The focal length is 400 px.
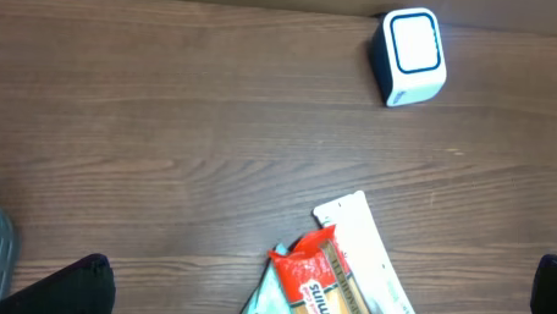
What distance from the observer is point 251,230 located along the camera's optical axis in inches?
20.63

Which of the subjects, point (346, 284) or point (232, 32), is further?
point (232, 32)

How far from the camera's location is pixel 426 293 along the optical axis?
1.711 ft

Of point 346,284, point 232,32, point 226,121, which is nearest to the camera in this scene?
point 346,284

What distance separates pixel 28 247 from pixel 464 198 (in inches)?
22.50

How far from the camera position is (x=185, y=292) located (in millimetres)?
494

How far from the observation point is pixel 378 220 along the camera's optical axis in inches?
21.44

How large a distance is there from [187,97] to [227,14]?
155 mm

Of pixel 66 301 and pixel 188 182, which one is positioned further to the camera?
pixel 188 182

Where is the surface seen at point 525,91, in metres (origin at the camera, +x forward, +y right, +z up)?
(0.640, 0.427, 0.114)

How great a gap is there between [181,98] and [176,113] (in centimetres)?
2.3

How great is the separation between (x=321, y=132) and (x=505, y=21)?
1.311 feet

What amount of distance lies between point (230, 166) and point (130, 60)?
0.21 m

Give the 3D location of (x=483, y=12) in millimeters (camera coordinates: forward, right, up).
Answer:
(631, 348, 245)

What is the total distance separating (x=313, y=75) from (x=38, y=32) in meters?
0.39

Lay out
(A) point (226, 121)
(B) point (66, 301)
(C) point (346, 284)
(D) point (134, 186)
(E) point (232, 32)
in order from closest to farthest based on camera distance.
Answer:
(B) point (66, 301) < (C) point (346, 284) < (D) point (134, 186) < (A) point (226, 121) < (E) point (232, 32)

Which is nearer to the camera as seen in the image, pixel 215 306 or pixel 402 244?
pixel 215 306

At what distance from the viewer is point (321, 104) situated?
0.59 meters

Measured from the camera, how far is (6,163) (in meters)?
0.52

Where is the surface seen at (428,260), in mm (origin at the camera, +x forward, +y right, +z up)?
(535, 206, -143)

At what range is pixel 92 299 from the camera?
3.52 inches

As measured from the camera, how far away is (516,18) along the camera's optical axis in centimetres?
64.6

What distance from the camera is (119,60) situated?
576 mm
